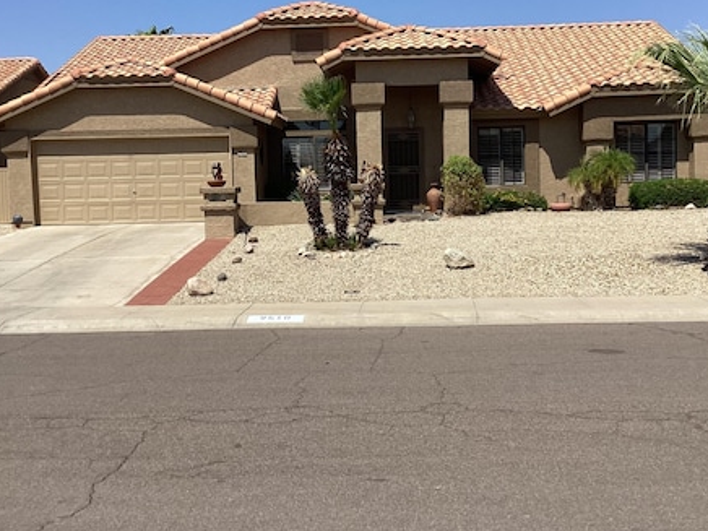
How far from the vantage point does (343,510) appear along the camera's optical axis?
4.99m

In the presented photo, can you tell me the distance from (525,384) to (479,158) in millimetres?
17435

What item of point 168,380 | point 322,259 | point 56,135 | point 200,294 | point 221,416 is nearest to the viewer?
point 221,416

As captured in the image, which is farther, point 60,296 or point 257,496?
point 60,296

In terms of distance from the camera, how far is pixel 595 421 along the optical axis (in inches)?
259

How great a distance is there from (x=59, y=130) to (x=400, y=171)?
30.6 ft

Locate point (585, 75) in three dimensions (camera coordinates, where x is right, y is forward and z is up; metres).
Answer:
(6.88, 25.46, 5.64)

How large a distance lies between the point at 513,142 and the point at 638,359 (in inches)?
654

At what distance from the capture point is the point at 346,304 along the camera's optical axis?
41.5 ft

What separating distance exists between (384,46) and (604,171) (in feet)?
21.5

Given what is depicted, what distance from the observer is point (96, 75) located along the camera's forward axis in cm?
2267

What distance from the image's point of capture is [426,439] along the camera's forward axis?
6.25 meters

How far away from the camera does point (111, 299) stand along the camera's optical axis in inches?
536

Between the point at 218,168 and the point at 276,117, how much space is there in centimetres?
354

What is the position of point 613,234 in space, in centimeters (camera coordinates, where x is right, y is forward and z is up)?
(521, 1737, 62)

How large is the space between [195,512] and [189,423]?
1.83 m

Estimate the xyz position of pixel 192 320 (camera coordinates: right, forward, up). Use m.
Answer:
(-2.17, 11.78, -0.74)

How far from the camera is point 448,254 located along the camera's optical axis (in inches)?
586

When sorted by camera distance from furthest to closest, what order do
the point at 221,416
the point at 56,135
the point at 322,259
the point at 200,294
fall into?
the point at 56,135 > the point at 322,259 > the point at 200,294 > the point at 221,416

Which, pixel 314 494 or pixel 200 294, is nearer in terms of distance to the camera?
pixel 314 494

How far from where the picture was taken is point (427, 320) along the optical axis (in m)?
11.4

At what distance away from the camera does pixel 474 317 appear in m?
11.5

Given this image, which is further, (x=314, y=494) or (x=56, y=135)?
(x=56, y=135)
